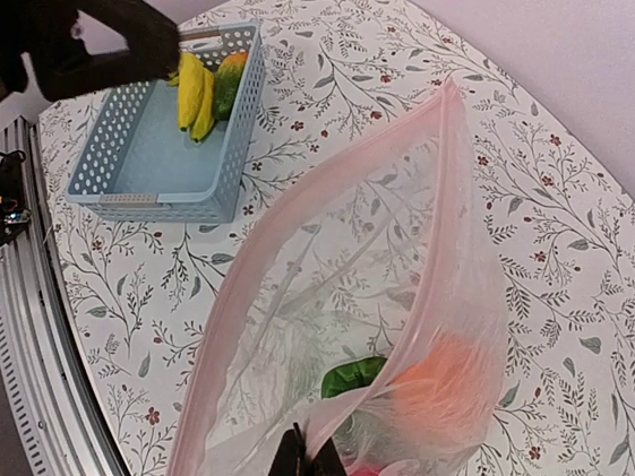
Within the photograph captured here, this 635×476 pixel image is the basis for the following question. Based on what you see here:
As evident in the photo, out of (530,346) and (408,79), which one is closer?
(530,346)

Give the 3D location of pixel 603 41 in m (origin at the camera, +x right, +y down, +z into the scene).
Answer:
(0.350, -0.240, 0.338)

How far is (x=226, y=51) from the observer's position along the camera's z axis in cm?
52.0

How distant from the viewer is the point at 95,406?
0.368m

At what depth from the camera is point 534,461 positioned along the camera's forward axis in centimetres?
30.1

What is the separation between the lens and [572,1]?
0.342 meters

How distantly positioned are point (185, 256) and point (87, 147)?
19.8 centimetres

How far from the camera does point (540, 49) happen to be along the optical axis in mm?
435

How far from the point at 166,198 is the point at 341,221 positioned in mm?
182

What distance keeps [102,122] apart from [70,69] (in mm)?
414

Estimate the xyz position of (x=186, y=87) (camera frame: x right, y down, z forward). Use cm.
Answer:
(-17.3, -20.1, 46.7)

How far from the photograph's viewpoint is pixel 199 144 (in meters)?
0.497

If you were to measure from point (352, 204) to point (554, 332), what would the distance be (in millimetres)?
262

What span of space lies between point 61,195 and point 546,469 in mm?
726

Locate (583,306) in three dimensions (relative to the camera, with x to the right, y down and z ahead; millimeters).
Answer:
(299, 75, 358)

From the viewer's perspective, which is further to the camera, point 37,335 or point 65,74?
point 37,335

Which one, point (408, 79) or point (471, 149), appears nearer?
point (471, 149)

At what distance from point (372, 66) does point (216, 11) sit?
1.160ft

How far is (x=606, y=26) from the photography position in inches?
12.69

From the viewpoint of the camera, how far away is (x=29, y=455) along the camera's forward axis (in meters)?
0.340

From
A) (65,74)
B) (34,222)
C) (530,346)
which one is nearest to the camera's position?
(65,74)

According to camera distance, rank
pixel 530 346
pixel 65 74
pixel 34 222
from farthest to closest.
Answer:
pixel 34 222 → pixel 530 346 → pixel 65 74

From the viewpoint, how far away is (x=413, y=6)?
0.593 m
